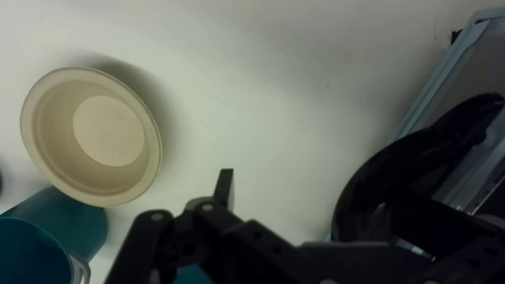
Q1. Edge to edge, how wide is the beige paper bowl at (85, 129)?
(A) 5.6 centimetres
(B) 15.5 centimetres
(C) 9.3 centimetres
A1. (B)

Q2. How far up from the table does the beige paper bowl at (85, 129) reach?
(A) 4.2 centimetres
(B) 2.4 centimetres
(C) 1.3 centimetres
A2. (A)

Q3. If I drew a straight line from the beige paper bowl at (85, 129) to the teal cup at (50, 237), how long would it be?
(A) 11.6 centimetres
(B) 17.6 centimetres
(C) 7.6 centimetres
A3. (B)

